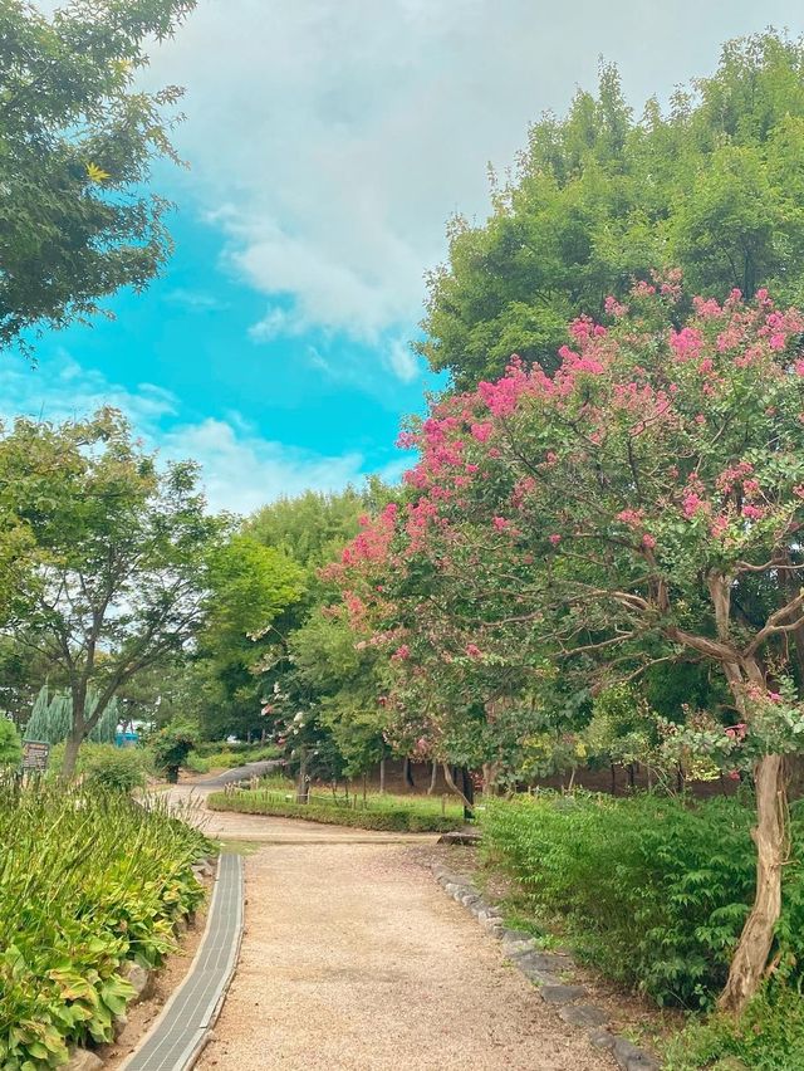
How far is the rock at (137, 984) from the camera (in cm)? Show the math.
Endpoints: (137, 963), (137, 1002)
Real span ≈ 25.7 cm
Span in pixels = 1002 - 963 = 39 px
Focal length ≈ 750 px
Depth = focal length * real span / span in pixels = 750 * 25.7 / 39 = 494.2 cm
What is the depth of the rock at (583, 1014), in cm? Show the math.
Endpoints: (559, 1015), (605, 1016)
Real span ≈ 30.5 cm
Span in pixels = sqrt((605 - 559)^2 + (1016 - 1015)^2) = 46 px
Depth = focal length * real span / span in pixels = 750 * 30.5 / 46 = 497.3 cm
